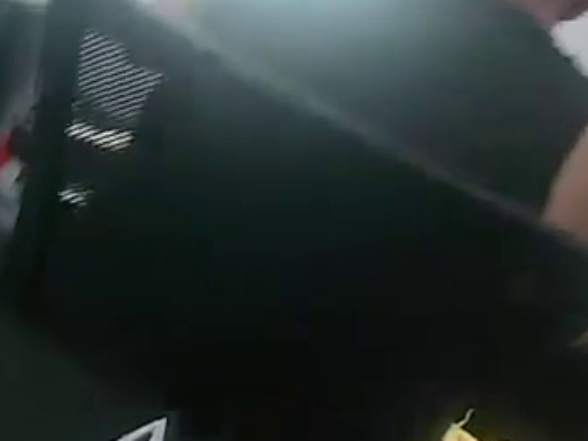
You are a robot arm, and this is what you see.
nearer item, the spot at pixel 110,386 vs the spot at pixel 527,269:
spot at pixel 110,386
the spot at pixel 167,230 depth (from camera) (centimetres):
60
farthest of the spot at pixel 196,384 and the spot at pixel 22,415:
spot at pixel 196,384
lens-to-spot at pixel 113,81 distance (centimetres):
58
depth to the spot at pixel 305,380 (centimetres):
62
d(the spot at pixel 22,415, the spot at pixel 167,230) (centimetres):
26
